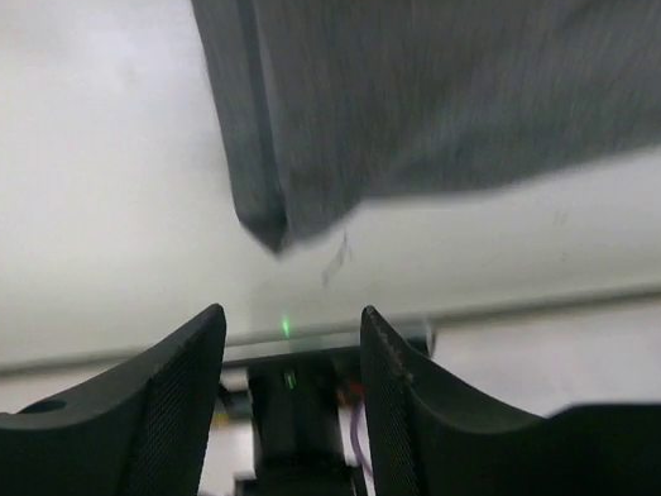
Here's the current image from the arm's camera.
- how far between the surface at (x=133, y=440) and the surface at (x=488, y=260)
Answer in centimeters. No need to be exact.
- 26cm.
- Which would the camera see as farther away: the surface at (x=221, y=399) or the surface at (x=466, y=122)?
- The surface at (x=221, y=399).
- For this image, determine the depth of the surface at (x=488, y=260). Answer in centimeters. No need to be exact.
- 30cm.
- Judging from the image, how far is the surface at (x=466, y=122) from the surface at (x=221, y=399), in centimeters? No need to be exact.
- 27cm.
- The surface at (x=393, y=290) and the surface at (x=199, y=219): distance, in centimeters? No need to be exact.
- 13cm.
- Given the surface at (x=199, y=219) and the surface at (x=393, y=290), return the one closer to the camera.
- The surface at (x=199, y=219).
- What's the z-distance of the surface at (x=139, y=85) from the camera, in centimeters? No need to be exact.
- 19cm.
